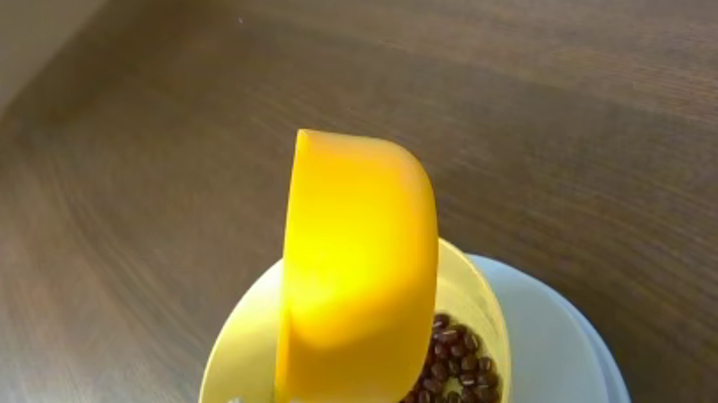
Input: Camera distance of pixel x=229, y=262, in centimeters? Leave out the unit.
Output: 38.0
Input: Which sits in front relative to the camera, pixel x=227, y=363 or pixel x=508, y=352?
Output: pixel x=508, y=352
Input: is pixel x=306, y=68 further away than 20 centimetres from cam
Reply YES or NO.
Output: YES
Input: Distance of pixel x=354, y=38 from the lens, in centimeters? Leave out the unit.
Output: 46.9
Input: How far back from the lens is pixel x=579, y=223, in centimeters? Leave out the unit.
Output: 28.7
